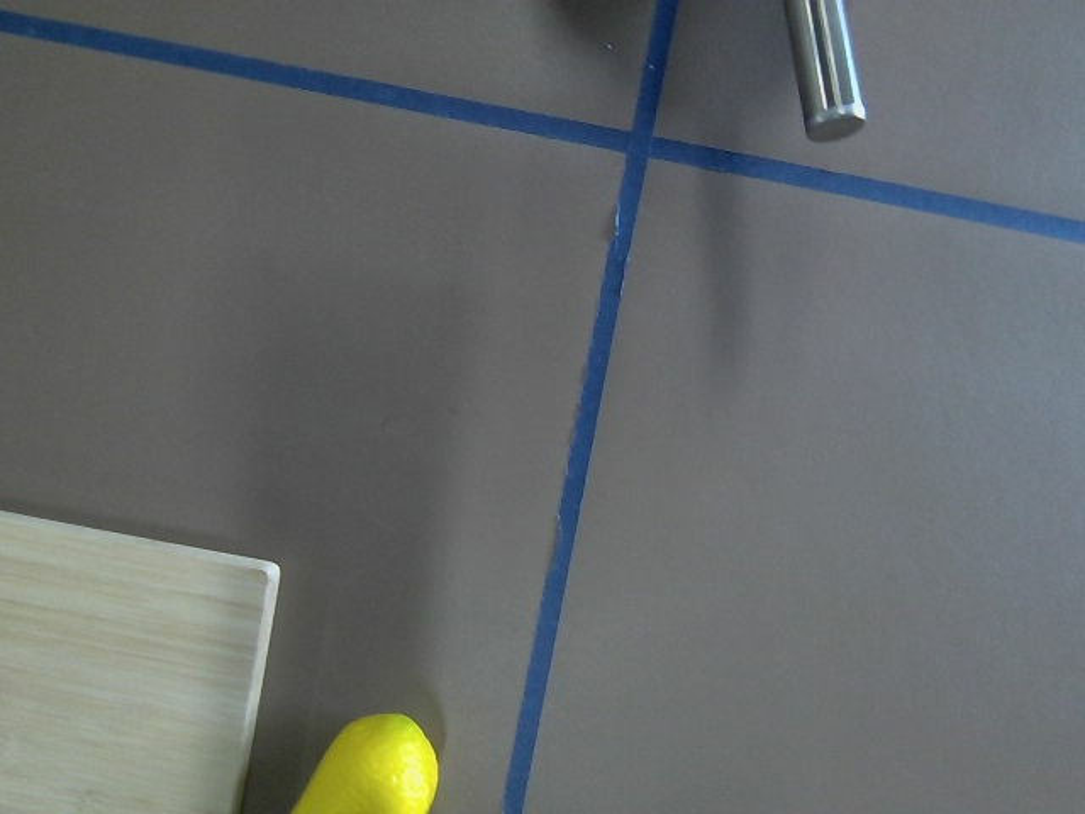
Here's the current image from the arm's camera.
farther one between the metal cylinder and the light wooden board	the light wooden board
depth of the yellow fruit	329 mm
